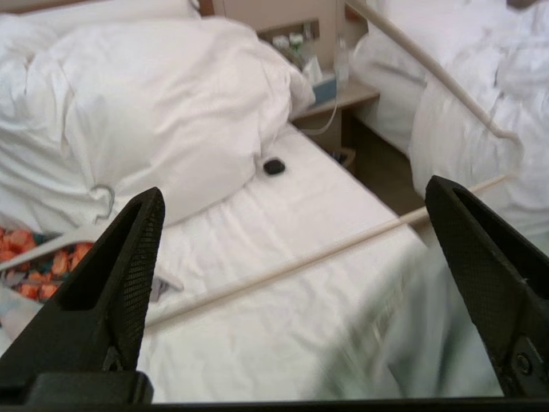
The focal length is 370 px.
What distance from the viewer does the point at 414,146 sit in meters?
1.181

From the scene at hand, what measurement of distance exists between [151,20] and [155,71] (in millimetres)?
235

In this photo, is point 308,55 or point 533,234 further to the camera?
point 308,55

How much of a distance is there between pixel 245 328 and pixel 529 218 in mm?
821

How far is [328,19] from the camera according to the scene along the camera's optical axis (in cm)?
170.5

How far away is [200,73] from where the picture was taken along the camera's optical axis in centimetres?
95.0

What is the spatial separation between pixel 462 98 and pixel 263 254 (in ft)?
2.384

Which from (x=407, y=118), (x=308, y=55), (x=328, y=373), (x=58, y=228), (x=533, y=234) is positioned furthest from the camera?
(x=308, y=55)

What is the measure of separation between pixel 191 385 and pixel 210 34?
90.8cm

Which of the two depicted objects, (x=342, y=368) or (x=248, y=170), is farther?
(x=248, y=170)

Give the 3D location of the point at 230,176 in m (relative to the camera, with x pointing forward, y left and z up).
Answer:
(0.945, 0.115, 0.076)

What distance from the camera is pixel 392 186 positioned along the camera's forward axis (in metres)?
1.807

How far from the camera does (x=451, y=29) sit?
127.9cm

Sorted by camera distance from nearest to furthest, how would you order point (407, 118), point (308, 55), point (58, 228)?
point (58, 228) < point (407, 118) < point (308, 55)

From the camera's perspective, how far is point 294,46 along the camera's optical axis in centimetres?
167.5

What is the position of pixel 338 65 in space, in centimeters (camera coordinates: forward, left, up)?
(158.3, -27.3, 60.1)

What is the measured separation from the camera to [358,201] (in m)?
0.925

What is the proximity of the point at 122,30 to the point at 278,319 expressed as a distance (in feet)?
2.784

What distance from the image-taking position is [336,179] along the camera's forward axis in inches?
39.89

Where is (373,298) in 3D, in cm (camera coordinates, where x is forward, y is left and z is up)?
(67.4, -18.0, -17.0)

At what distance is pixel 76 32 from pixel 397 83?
3.487 feet

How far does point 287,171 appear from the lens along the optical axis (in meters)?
1.063

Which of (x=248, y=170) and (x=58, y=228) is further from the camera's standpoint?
(x=248, y=170)
